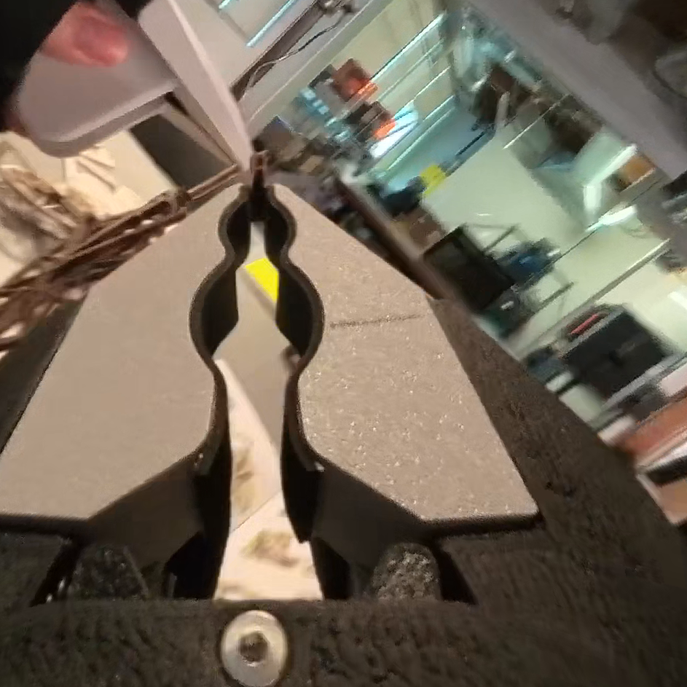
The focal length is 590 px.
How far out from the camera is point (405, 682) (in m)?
0.055

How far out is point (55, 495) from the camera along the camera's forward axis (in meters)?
0.067

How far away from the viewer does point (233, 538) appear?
0.297 meters

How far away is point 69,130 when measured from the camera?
161 millimetres

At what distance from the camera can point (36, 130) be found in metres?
0.158

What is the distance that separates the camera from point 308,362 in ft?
0.294
